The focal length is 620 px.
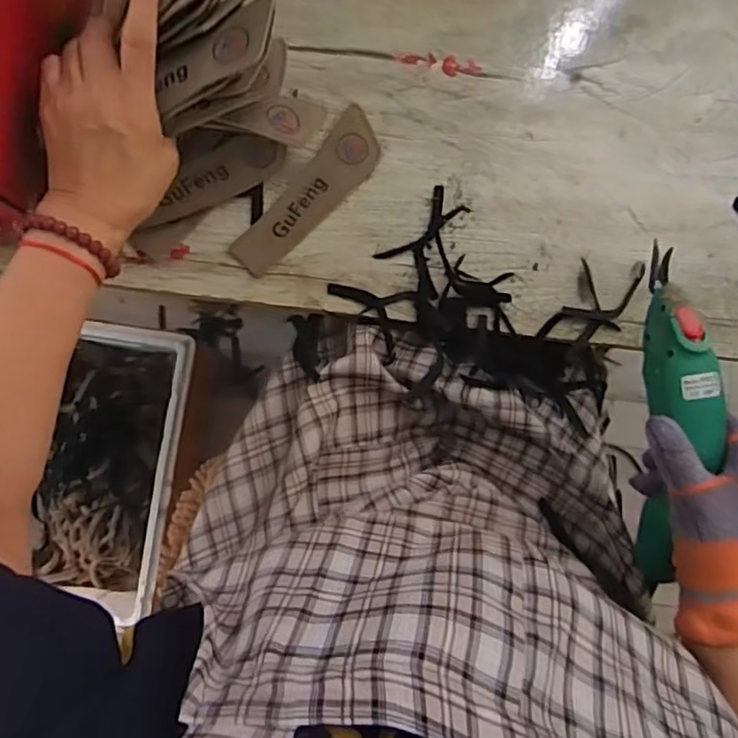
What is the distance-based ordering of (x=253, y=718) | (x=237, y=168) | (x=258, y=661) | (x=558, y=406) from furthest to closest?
(x=558, y=406) > (x=237, y=168) > (x=258, y=661) > (x=253, y=718)

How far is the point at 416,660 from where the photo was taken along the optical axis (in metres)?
0.257

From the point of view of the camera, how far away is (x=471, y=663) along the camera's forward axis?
268mm

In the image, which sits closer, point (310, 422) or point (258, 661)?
point (258, 661)

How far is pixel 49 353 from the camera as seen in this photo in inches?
15.03

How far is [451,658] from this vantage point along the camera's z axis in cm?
26.5

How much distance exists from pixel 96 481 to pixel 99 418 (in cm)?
8.8

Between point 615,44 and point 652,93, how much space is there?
5.3cm

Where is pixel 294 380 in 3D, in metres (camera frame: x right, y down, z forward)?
(-0.062, 0.009, 0.520)

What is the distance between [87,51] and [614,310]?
0.419 m

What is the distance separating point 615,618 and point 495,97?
15.78 inches

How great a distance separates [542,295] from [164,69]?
32.0 centimetres

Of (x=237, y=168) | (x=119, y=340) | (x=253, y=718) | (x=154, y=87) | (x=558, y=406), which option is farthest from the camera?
(x=119, y=340)

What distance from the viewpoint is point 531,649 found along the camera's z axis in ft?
0.946

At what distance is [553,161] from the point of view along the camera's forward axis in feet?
1.677

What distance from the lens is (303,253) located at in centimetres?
49.9

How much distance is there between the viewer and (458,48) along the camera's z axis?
0.520 meters

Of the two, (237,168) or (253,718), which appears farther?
(237,168)

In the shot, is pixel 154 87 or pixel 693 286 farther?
pixel 693 286

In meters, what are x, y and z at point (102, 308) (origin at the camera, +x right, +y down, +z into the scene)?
(-0.429, -0.097, 1.001)

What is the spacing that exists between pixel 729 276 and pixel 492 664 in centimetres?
39.2

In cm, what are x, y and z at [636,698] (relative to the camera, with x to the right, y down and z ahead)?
(13.0, 16.0, 30.2)

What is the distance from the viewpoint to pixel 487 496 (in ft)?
1.543
